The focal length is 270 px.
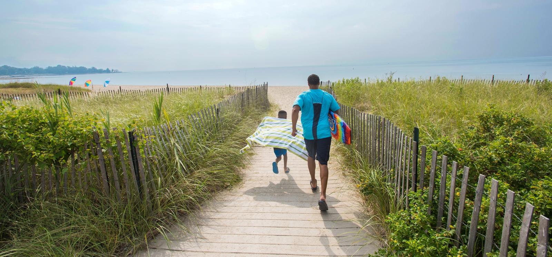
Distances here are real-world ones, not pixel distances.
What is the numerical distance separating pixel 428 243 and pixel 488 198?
0.60 meters

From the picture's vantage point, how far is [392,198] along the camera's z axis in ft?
10.7

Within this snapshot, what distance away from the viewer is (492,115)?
3971 millimetres

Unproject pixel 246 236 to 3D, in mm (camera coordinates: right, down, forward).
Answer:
(-364, 1314, 3240)

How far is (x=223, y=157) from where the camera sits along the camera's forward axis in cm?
519

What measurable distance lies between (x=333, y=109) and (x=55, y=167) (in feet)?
11.9

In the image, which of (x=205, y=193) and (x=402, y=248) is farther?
(x=205, y=193)

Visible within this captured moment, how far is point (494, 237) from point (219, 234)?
2749 millimetres

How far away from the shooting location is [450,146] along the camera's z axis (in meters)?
3.02

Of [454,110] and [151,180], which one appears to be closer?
[151,180]

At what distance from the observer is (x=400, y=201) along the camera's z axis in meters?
3.05

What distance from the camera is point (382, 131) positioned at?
149 inches

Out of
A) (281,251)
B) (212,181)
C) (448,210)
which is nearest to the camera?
(448,210)

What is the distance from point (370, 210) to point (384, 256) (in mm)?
1066

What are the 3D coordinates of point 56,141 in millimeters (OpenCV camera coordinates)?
(-2380, 146, 2883)

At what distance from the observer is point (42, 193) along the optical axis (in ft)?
10.2

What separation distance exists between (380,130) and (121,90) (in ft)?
63.3

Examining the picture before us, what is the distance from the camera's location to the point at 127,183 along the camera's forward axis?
10.5ft

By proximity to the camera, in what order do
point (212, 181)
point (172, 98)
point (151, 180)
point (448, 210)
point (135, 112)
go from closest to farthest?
point (448, 210)
point (151, 180)
point (212, 181)
point (135, 112)
point (172, 98)

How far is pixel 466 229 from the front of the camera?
7.32 feet

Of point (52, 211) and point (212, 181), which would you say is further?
point (212, 181)

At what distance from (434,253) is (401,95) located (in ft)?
21.8

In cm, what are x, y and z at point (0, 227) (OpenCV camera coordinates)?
(-309, 111, 298)
